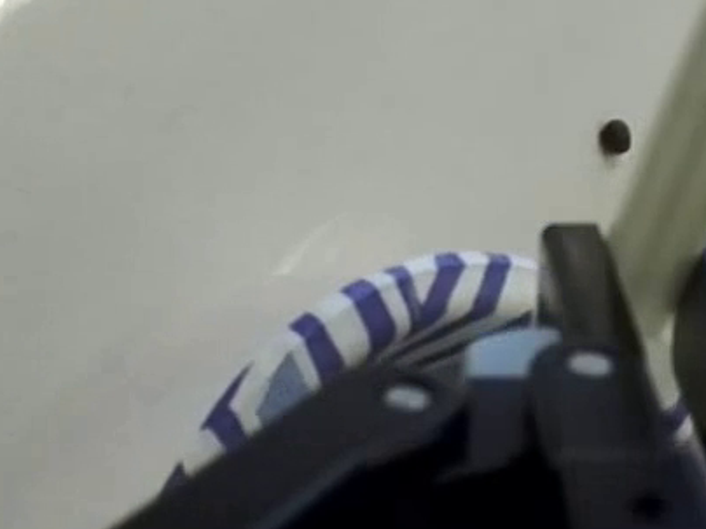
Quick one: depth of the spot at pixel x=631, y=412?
12.0 cm

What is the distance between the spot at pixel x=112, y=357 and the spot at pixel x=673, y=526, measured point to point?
13.1 cm

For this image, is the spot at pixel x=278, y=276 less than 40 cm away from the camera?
yes

